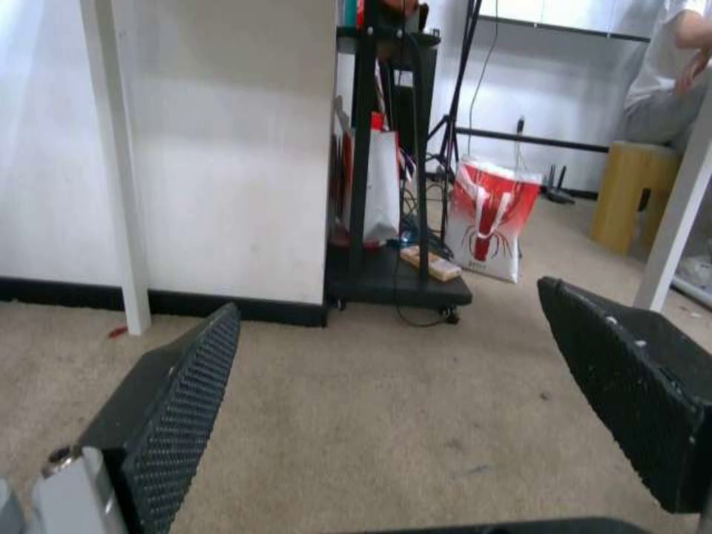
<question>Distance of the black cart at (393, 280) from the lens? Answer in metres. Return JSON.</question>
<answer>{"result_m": 1.03}</answer>
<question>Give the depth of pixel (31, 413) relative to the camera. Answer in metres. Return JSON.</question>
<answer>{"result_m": 0.62}</answer>
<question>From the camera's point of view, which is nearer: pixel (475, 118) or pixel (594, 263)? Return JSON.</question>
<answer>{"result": "pixel (594, 263)"}</answer>
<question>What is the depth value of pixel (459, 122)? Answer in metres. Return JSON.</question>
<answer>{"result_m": 2.87}</answer>
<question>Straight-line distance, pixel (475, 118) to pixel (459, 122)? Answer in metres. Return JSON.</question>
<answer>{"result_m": 0.13}</answer>
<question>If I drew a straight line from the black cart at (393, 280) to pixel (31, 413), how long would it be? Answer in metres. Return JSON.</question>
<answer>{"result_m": 0.81}</answer>
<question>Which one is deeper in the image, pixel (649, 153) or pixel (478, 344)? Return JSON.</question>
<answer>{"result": "pixel (649, 153)"}</answer>
